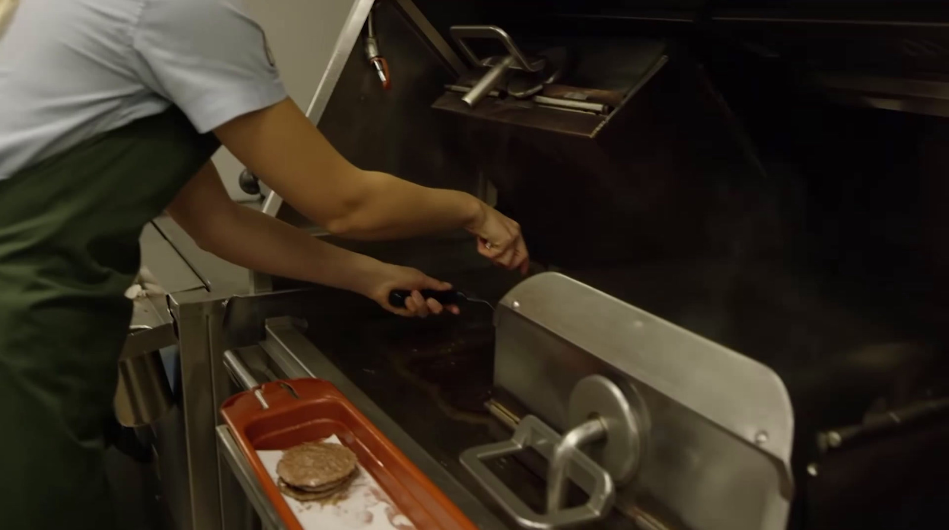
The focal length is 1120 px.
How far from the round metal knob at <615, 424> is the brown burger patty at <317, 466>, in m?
0.40 m.

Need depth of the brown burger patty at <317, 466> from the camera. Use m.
1.40 m.

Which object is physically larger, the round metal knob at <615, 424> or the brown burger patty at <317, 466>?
The round metal knob.

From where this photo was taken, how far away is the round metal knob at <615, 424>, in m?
1.24 m.

